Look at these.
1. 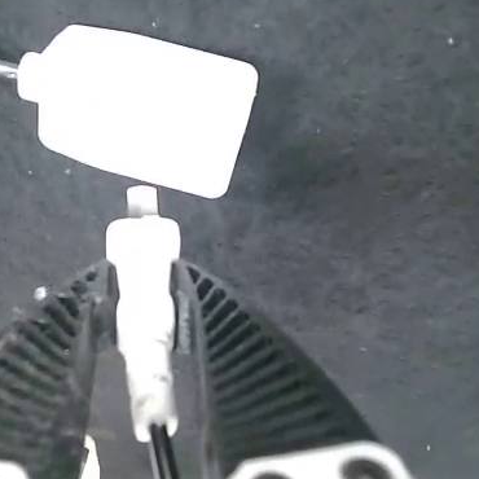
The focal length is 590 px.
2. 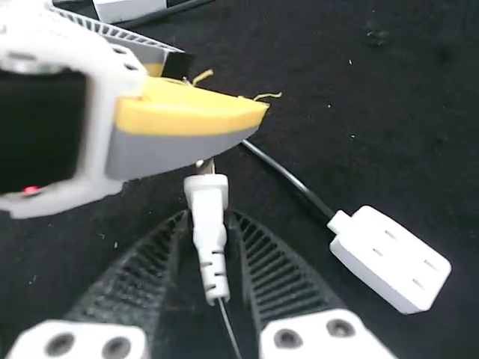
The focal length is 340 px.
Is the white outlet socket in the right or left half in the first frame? left
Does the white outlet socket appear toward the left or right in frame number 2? right
